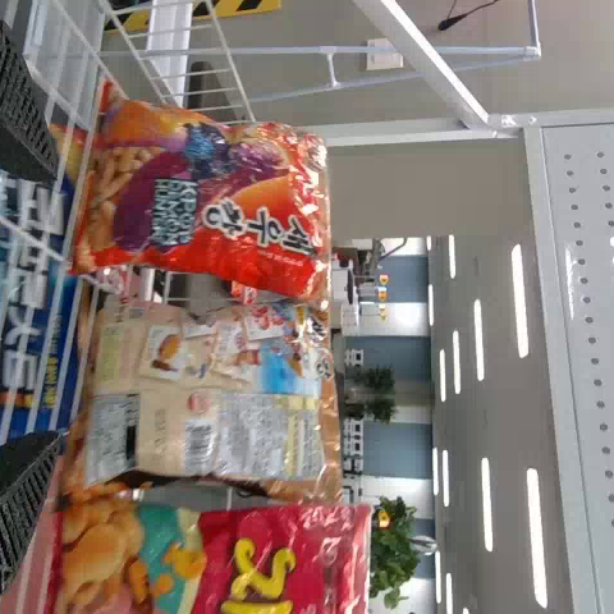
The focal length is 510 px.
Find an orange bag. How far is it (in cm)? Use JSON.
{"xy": [193, 195], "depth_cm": 36.3}
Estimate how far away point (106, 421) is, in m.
0.339
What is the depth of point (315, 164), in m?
0.435
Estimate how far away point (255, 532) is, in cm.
34.1
